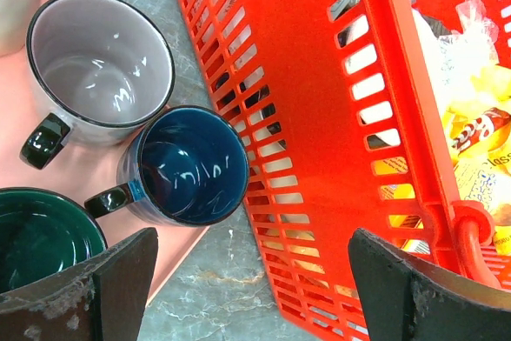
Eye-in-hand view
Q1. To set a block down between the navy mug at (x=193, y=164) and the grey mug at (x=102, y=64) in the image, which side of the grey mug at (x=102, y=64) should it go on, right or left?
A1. right

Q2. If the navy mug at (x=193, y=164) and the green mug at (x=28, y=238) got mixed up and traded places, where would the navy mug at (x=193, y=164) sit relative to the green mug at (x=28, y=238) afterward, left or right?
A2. left

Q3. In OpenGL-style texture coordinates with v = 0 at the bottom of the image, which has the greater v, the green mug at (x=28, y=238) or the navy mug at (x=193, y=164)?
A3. the navy mug

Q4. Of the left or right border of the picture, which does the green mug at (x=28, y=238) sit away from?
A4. right

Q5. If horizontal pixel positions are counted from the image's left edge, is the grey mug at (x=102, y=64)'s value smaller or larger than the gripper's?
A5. smaller

